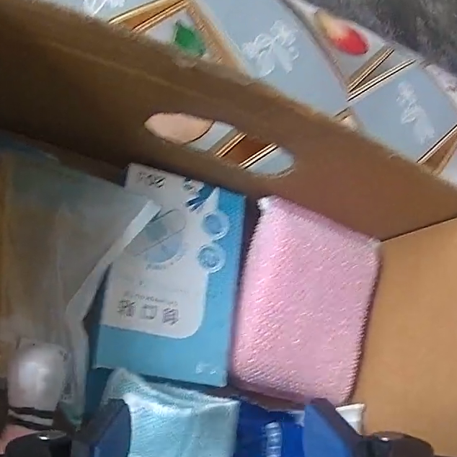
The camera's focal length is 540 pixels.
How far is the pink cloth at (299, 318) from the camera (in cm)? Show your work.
True span ≈ 10.5 cm
Opposite edges: (283, 397), (322, 216)
Span in pixels = √((322 − 283)² + (397 − 216)²) = 185 px
Depth = focal length × true span / span in pixels = 540 × 10.5 / 185 = 30.6 cm
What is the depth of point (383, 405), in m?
0.29
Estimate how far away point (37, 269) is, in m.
0.24
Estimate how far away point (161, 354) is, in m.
0.26
